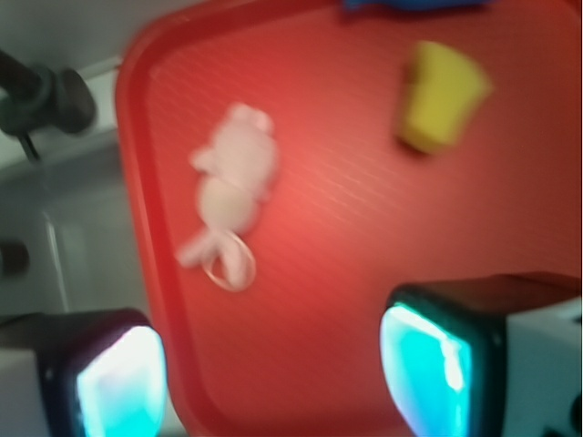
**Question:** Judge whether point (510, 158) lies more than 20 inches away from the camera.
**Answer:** no

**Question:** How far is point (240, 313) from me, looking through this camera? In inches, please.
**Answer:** about 7.4 inches

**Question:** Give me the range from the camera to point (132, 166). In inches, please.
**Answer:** about 7.3 inches

